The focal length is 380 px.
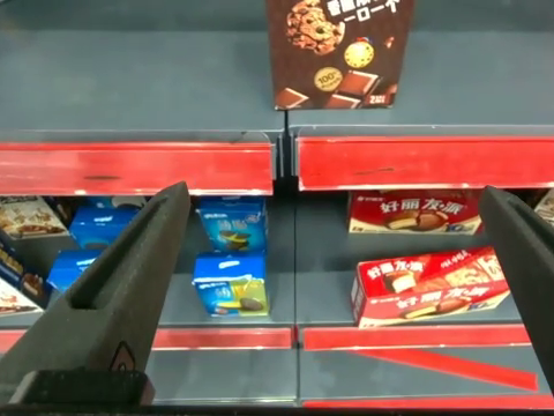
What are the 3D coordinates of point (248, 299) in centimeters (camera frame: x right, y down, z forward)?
(-4.1, 13.8, 57.1)

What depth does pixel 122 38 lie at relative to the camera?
0.365m

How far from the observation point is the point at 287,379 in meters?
0.820

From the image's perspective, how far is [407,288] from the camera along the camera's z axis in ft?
1.714

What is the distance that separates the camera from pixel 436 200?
0.614 m

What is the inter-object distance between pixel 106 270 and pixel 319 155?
0.216 metres

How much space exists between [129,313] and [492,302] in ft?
2.058

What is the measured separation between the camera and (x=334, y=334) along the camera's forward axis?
60.2 cm

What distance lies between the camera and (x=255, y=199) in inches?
23.25

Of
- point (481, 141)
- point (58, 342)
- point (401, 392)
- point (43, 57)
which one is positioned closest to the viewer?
point (58, 342)

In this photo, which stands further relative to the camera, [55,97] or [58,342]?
[55,97]

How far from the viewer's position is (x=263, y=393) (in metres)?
0.808

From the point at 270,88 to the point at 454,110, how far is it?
0.149m

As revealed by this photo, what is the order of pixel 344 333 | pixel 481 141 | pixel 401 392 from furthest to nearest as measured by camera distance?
pixel 401 392 → pixel 344 333 → pixel 481 141

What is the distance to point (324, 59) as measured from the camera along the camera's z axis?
0.265m

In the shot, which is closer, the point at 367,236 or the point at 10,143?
the point at 10,143

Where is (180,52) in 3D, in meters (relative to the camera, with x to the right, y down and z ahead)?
(-0.086, -0.140, 0.348)

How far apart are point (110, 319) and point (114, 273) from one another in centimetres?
1.6

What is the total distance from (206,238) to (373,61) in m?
0.506

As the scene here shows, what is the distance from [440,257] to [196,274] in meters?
0.360

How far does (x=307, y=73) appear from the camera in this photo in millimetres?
273

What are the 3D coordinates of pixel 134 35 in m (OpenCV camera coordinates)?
(-0.134, -0.163, 0.367)

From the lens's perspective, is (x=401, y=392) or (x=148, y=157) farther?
(x=401, y=392)
